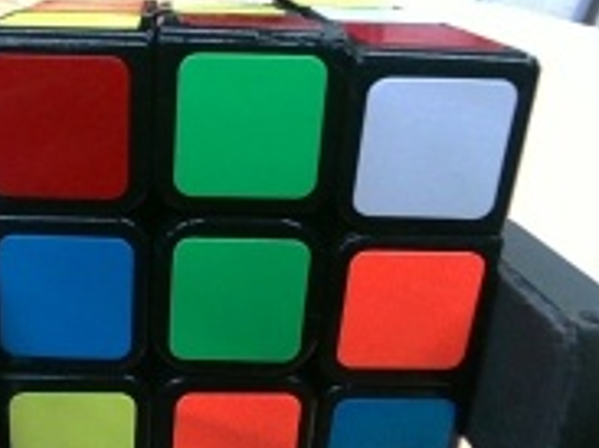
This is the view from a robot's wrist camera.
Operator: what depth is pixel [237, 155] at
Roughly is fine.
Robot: 7 cm, roughly.
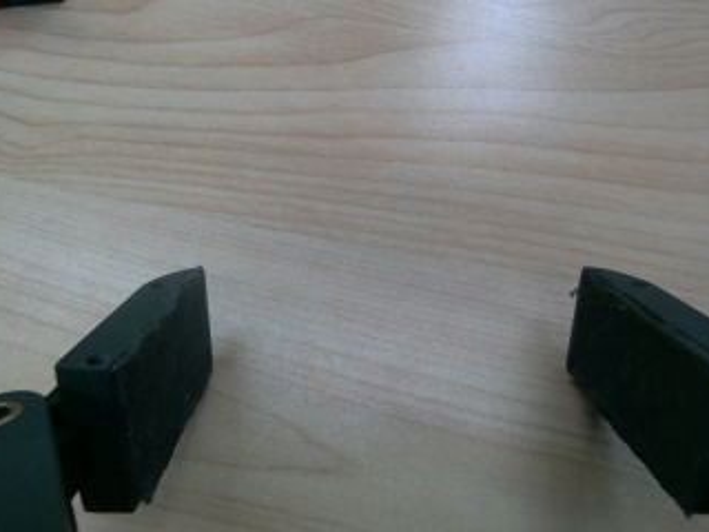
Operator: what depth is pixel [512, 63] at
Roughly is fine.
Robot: 15 cm, roughly.
